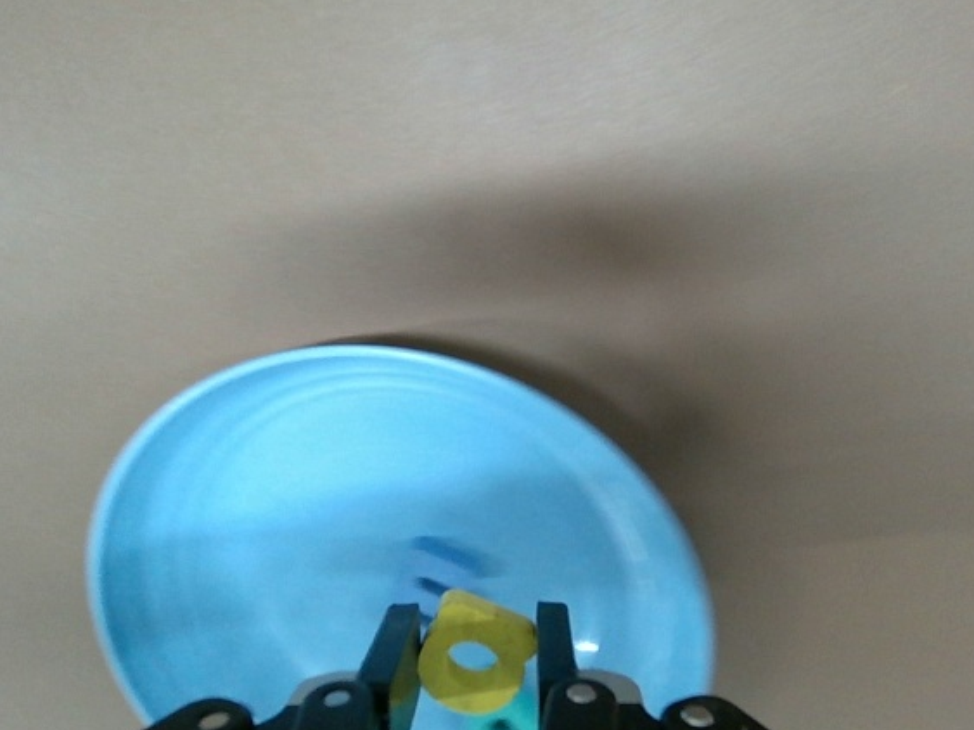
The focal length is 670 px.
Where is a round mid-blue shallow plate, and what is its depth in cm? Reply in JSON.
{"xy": [322, 485], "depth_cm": 21.6}
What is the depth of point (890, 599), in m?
0.21
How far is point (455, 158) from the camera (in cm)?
18.3
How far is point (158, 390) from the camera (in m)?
0.22
